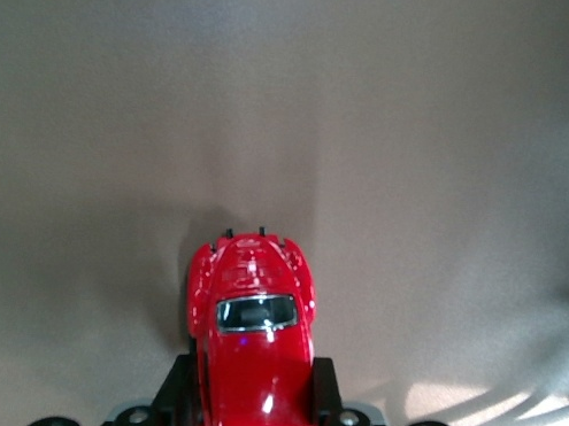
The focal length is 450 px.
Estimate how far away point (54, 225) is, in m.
0.152
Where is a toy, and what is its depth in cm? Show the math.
Location: (250, 287)
Opposite edges: (196, 362), (311, 360)
Size in pixels = sqrt((311 - 196)**2 + (362 - 360)**2) = 115 px
Real size ~ 3.8 cm
Distance from the camera = focal length * real size / size in pixels = 450 * 3.8 / 115 = 14.9 cm
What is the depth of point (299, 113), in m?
0.167
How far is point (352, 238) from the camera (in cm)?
18.3
